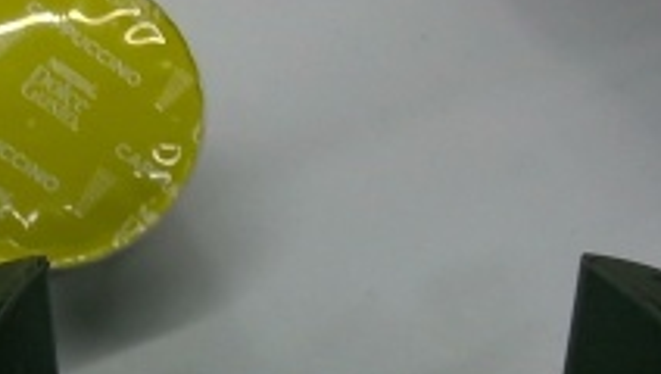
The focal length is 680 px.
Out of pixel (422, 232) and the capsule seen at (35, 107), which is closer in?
the capsule seen at (35, 107)
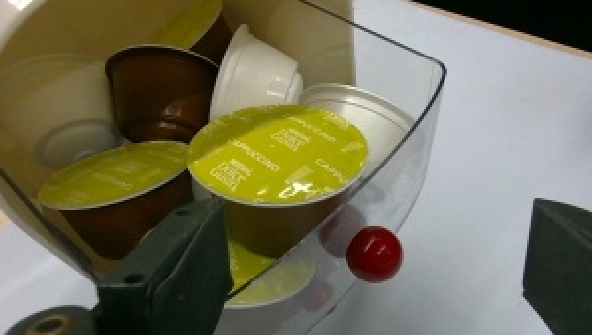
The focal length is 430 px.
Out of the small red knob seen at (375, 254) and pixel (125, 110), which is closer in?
the small red knob seen at (375, 254)
